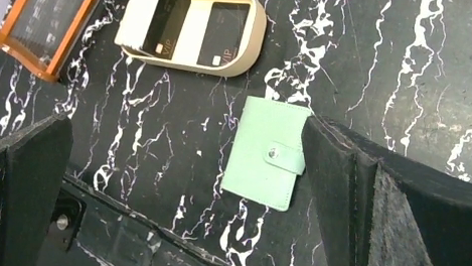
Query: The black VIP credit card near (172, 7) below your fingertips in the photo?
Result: No
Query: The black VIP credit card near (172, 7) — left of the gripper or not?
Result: Yes
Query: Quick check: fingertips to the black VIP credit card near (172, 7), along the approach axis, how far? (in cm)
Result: 30.2
